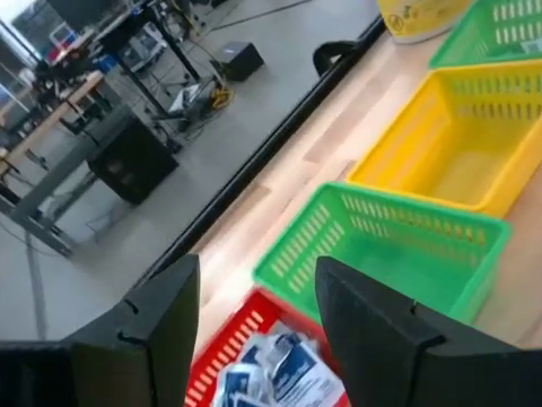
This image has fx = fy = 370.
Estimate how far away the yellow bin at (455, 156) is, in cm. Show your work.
True size ≈ 11.8 cm
Edges: (419, 89), (535, 166)
Apparent size = sqrt((535 - 419)^2 + (166 - 89)^2) = 139 px
Depth = focal length * true size / apparent size = 370 * 11.8 / 139 = 31.4 cm
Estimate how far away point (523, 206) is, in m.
0.27
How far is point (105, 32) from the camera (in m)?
2.98
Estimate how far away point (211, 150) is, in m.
2.71
